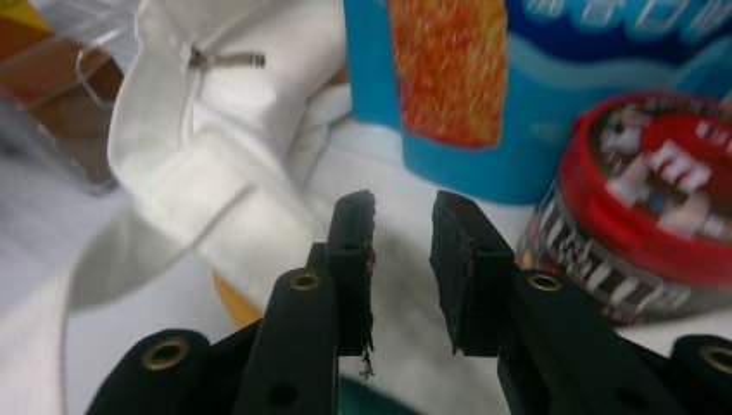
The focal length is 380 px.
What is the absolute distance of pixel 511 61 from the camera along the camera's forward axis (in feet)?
0.449

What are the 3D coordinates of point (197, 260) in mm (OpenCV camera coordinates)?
(-82, 26, 182)

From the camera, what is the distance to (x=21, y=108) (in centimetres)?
16.3

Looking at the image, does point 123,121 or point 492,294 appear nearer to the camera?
point 492,294

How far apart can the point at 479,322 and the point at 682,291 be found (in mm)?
74

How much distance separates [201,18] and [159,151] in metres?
0.082

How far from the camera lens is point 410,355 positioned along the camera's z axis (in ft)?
0.444

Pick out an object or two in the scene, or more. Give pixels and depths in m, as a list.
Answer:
- red-lidded candy tin [648, 199]: 0.097 m
- blue snack pouch [534, 78]: 0.137 m
- white tote bag [199, 156]: 0.134 m

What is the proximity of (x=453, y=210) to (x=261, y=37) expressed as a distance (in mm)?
163

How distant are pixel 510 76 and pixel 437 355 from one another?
0.349 feet

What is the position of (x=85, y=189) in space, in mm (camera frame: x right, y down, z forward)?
(-157, -10, 209)

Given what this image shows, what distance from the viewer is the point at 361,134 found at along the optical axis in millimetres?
229

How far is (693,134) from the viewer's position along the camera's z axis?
11.0 cm

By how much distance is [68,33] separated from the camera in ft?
1.051

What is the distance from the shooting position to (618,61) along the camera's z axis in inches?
4.77

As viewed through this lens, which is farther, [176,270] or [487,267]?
[176,270]

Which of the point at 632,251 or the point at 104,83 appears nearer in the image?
the point at 632,251

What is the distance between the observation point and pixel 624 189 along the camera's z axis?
10.0 centimetres
